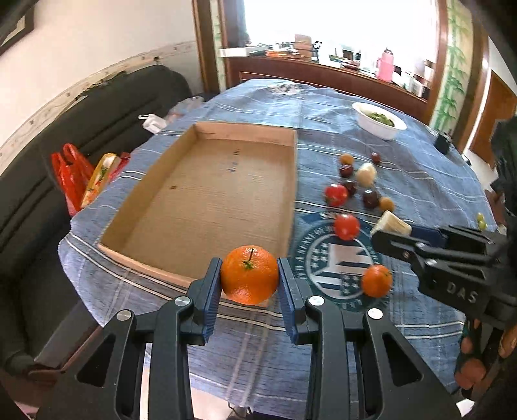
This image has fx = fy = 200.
Do you know how wide the orange at x=248, y=270 is (centimeters)? Return JSON. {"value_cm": 3.1}
